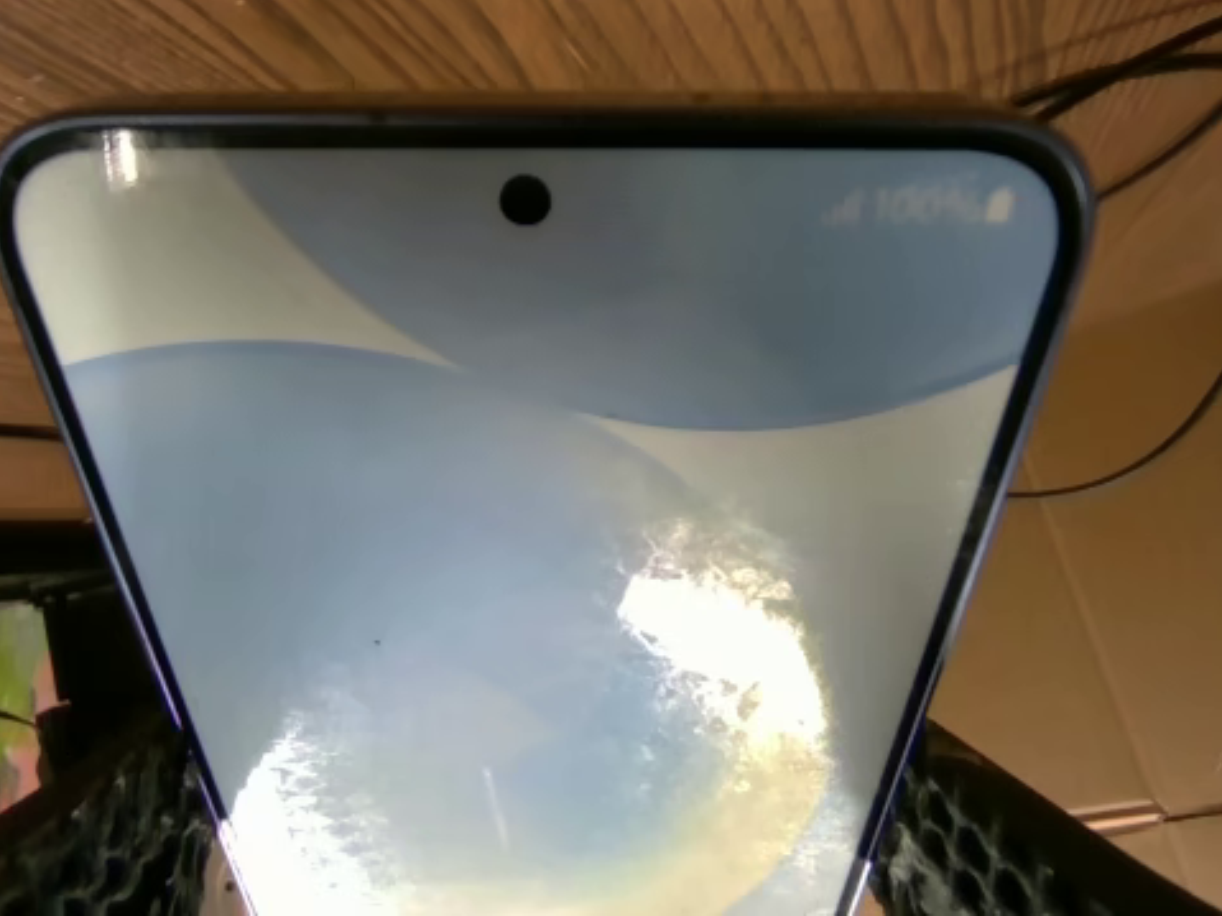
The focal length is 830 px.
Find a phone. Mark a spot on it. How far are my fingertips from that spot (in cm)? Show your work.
Where the fingertips would meet: at (553, 751), depth: about 9.5 cm
Phone: at (544, 389), depth: about 6.8 cm
Forward = object depth - fingertip depth = 6.8 - 9.5 = -2.7 cm
Right of the fingertips: about 0.0 cm
Down from the fingertips: about -3.9 cm
Total distance = sqrt(forward^2 + right^2 + down^2) = sqrt((-2.7)^2 + 0.0^2 + (-3.9)^2) = 4.7 cm
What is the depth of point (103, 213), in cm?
6.1
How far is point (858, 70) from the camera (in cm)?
22.9
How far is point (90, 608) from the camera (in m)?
0.44
